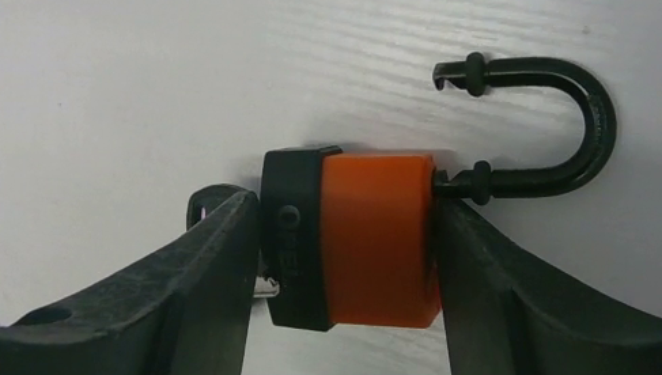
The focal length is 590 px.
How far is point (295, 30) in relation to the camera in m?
0.162

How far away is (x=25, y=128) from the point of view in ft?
0.714

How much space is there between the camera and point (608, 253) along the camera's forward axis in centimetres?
13.7

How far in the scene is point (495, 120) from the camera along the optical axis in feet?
0.470

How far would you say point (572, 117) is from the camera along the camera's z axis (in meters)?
0.135

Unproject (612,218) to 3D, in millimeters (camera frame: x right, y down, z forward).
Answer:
(66, 7, 135)

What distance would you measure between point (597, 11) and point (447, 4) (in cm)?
3.5

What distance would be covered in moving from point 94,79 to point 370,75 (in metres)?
0.100

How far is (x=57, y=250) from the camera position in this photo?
0.221 metres

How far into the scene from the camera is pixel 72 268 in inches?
8.63

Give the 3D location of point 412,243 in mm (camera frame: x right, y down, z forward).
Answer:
(18, 12, 131)

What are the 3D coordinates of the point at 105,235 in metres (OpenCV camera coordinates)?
(-0.077, 0.016, 0.209)

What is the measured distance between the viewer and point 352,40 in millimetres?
155

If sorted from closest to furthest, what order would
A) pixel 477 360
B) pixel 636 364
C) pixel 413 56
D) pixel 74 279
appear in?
pixel 636 364 < pixel 477 360 < pixel 413 56 < pixel 74 279

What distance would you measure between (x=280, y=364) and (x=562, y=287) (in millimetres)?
117

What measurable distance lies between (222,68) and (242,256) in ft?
0.237

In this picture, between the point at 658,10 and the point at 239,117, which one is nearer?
the point at 658,10

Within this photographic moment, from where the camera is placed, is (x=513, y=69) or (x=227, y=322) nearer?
(x=227, y=322)

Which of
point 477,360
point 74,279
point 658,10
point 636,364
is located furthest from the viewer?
point 74,279

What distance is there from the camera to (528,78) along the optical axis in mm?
134

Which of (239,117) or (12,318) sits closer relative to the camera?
(239,117)

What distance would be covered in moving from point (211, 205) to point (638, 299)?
0.110 meters

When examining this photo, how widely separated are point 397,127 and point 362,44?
0.95 inches
